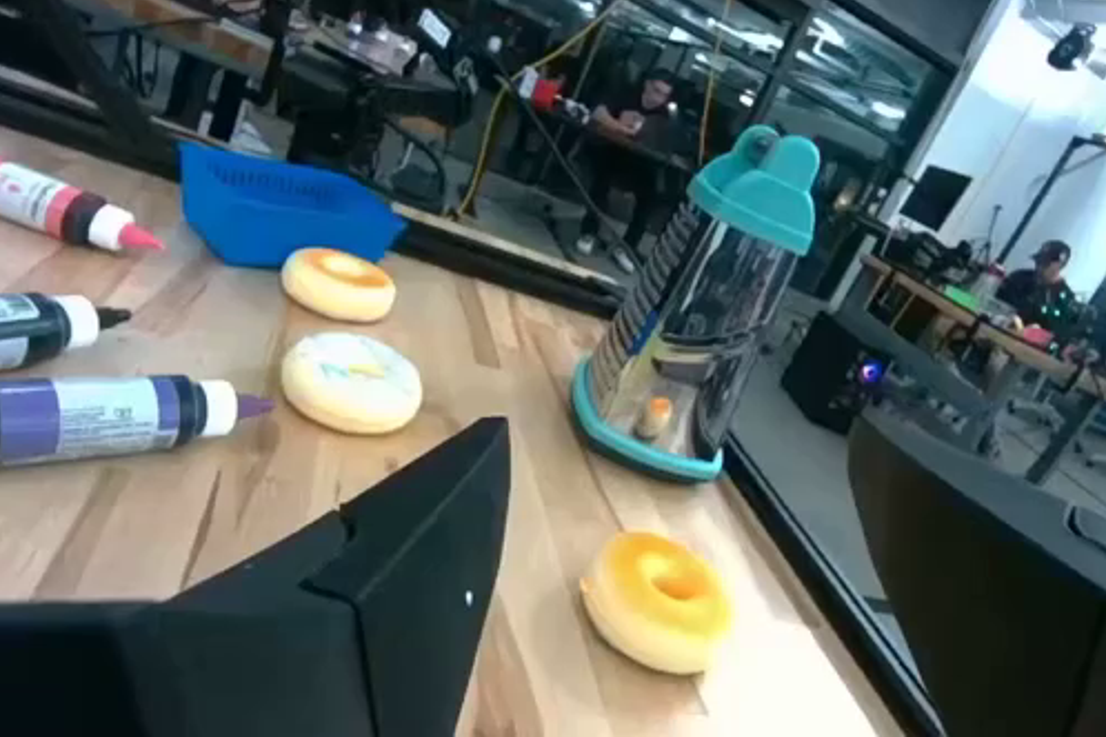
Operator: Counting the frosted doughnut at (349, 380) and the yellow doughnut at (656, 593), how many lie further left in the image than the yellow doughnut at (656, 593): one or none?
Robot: one
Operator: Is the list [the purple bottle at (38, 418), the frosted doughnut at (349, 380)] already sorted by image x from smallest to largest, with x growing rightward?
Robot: yes
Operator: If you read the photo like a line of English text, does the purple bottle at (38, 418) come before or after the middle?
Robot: before
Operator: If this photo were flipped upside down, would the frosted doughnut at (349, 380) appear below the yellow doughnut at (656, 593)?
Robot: yes
